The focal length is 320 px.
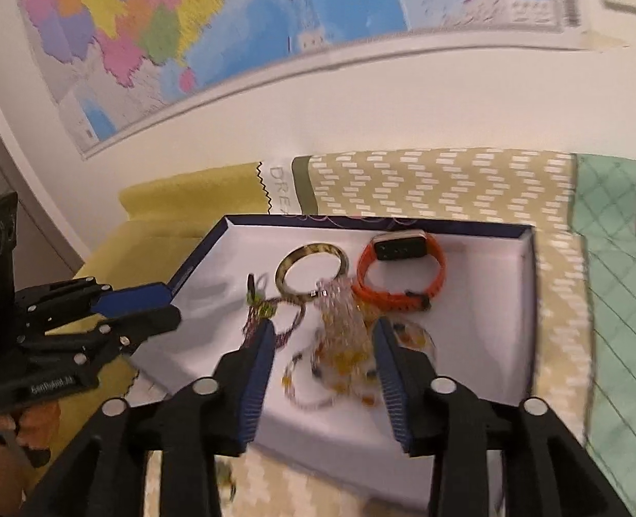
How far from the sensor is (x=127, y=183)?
0.594m

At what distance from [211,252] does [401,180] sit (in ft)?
0.683

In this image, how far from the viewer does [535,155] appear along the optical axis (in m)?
0.221

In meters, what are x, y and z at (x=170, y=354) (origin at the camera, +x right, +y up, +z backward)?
(-0.131, -0.086, -0.252)

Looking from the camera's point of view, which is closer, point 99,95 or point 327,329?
point 327,329

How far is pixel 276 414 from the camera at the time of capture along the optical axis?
7.45 inches

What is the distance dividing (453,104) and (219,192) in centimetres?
32.0

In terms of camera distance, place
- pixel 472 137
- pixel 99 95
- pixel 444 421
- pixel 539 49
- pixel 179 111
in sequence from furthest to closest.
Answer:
pixel 99 95 → pixel 179 111 → pixel 472 137 → pixel 539 49 → pixel 444 421

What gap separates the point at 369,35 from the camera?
226 mm

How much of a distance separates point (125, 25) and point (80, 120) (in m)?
0.338

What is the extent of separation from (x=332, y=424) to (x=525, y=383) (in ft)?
0.373

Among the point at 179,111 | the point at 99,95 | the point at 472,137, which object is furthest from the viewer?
the point at 99,95

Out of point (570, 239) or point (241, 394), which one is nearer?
point (241, 394)

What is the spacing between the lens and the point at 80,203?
854 mm

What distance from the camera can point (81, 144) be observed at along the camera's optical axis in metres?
0.578

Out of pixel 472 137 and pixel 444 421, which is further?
pixel 472 137

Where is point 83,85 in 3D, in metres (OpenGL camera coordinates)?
(-0.458, 0.328, -0.418)

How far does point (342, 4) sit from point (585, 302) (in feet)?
0.994

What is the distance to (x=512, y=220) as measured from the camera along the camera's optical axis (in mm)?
259

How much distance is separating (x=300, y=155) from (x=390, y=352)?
0.303 m

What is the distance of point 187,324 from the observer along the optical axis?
0.276m

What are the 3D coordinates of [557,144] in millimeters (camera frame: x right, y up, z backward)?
(217, 101, -212)

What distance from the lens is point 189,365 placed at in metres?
0.239
